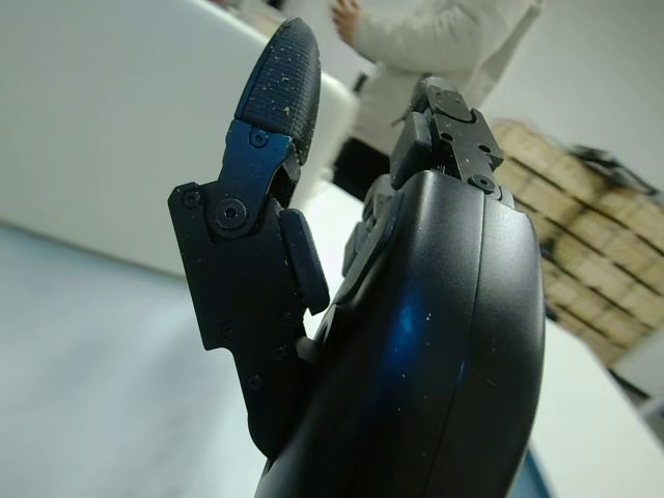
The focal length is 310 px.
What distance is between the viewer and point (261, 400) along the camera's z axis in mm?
72

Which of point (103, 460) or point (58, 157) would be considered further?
point (58, 157)

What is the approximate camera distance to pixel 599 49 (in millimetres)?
2417

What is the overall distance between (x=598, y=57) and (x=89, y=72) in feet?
11.702

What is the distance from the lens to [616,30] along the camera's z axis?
2316 millimetres

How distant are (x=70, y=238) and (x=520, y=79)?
3.489m

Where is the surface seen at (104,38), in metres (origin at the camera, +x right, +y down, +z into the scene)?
(-0.138, -0.130, 0.194)

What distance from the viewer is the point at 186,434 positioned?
19.5 centimetres

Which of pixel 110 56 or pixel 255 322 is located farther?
pixel 110 56

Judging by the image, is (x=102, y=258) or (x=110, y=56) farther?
(x=102, y=258)

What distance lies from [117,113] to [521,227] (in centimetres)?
25.5

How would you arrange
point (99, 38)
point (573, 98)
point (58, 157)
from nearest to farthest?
point (99, 38), point (58, 157), point (573, 98)

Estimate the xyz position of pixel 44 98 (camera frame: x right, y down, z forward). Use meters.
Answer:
(-0.189, -0.099, 0.208)

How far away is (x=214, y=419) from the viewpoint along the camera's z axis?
8.23 inches

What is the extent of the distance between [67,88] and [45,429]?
8.29 inches

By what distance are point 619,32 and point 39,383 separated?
12.199ft

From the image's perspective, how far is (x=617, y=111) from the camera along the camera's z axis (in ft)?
8.367

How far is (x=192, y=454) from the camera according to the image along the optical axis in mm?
188

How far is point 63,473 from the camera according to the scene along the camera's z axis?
153mm

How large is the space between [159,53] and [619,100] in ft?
11.900

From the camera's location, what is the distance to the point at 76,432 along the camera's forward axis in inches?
6.69

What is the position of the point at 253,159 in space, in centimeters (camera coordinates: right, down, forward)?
(-1.7, -2.1, 7.8)

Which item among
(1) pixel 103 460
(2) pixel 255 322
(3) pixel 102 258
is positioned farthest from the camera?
(3) pixel 102 258
